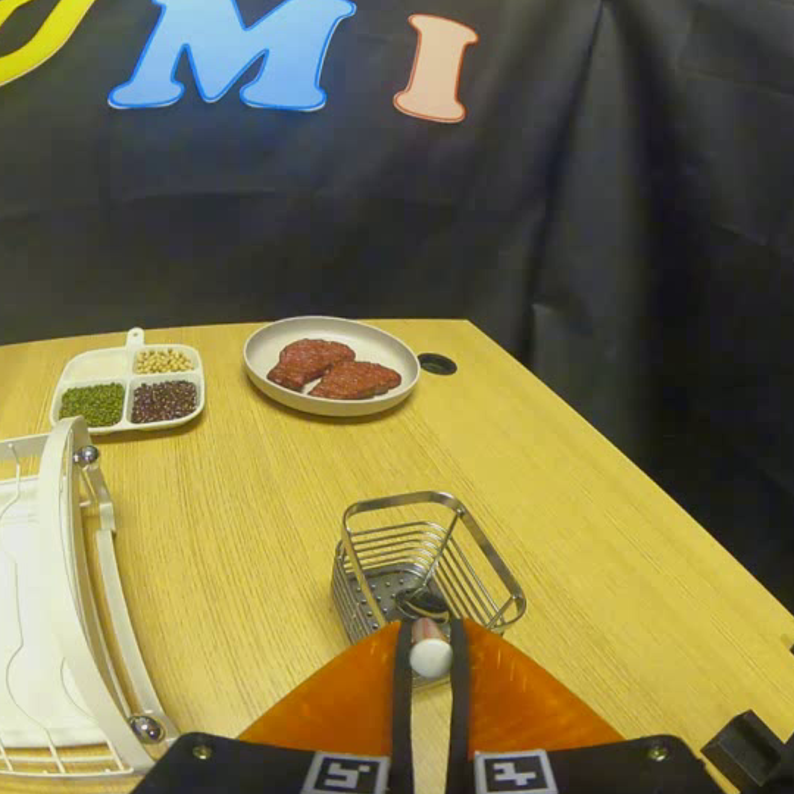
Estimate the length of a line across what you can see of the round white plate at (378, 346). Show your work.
Physical size ≈ 21.2 cm
Edge pixels: (244, 355), (418, 377)
Apparent size = √((418 − 244)² + (377 − 355)²) = 175 px
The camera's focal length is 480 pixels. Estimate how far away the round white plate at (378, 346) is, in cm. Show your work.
Distance = focal length × physical size / apparent size = 480 × 21.2 / 175 = 58.1 cm
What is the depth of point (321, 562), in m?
0.340
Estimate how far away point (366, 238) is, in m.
0.785
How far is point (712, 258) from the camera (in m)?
0.740
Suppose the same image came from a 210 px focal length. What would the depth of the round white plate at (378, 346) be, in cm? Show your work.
Distance = focal length × physical size / apparent size = 210 × 21.2 / 175 = 25.4 cm
